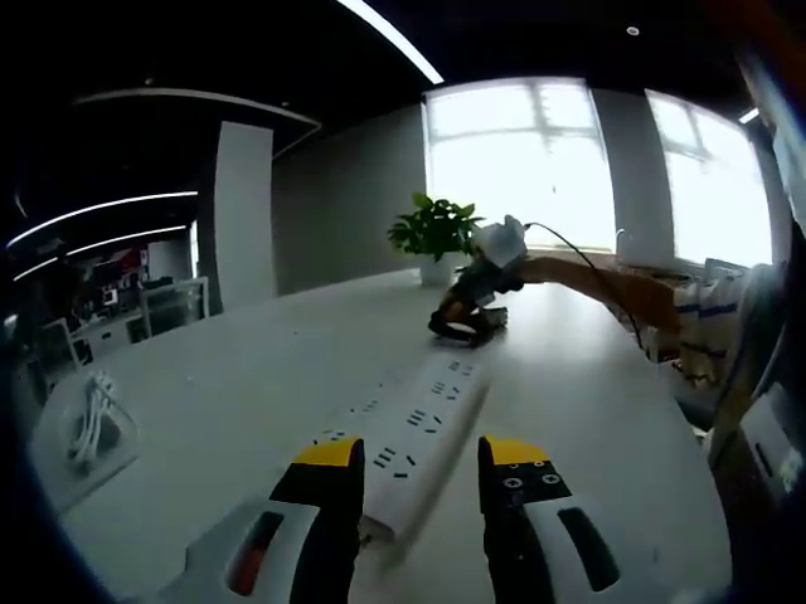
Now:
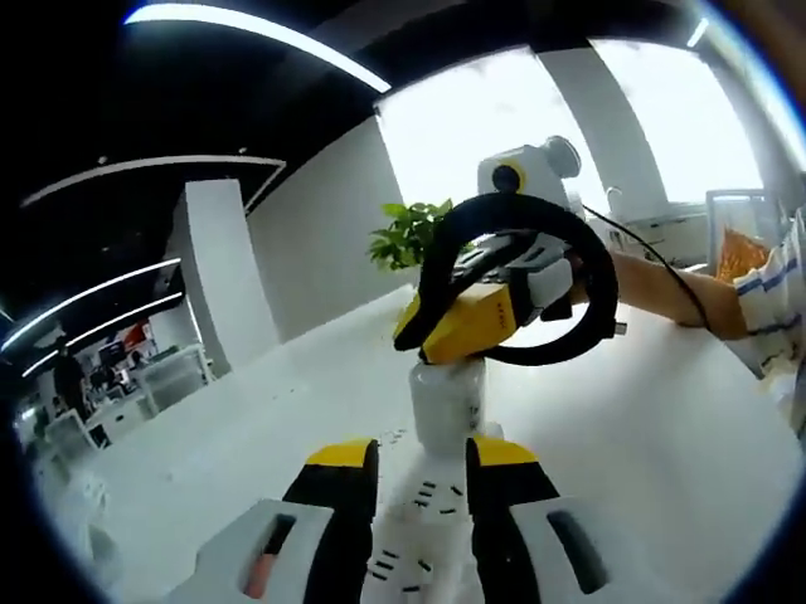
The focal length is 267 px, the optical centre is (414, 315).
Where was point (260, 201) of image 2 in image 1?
[288, 156]
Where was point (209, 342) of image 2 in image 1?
[208, 280]
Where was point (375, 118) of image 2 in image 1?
[420, 106]
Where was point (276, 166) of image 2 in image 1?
[312, 126]
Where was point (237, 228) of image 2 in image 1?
[261, 176]
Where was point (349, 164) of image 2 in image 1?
[384, 142]
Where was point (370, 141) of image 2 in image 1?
[411, 126]
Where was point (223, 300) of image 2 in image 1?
[231, 242]
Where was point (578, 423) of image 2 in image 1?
[530, 383]
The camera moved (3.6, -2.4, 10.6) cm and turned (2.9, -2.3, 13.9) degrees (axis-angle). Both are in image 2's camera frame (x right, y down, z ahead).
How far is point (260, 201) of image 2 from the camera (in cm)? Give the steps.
In image 1: (288, 156)
Lens distortion: too large to triangulate
Depth by eye ≈ 304.8 cm
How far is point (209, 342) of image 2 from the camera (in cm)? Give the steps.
In image 1: (208, 280)
Lens distortion: too large to triangulate
Depth by eye ≈ 239.8 cm
